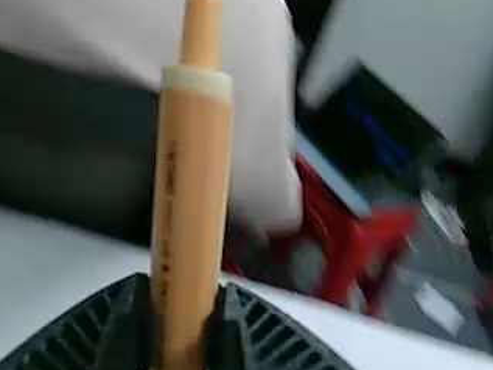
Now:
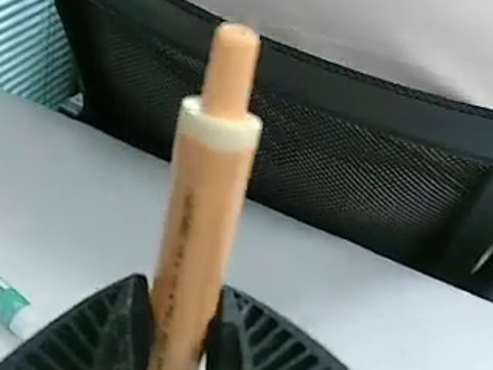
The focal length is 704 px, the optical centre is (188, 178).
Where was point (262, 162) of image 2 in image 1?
out of view
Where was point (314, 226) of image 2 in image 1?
[24, 211]
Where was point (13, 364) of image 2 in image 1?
on the gripper
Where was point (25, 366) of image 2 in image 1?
on the gripper
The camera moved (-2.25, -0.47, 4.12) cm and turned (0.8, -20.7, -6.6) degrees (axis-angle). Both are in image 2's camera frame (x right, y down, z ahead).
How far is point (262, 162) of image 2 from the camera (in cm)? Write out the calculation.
Match in image 1: out of view, so can't triangulate
Depth by eye ~ 50.4 cm
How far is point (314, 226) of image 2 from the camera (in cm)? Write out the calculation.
Match in image 1: (24, 211)
Lens distortion: small
With the camera's turn undone = (24, 211) rotated by (-0.8, 20.7, 6.6) degrees = (278, 216)
Parallax in x = 278 - 314 = -36 px
Pixels from centre = 278 - 188 = 90 px
Depth = (focal length * move right - pixels from centre * move ahead) / parallax = (704 * (-2.25) - 90 * 4.12) / (-36) = (-1584 - 370.8) / (-36) = -1954.8 / (-36) = 54.3 cm
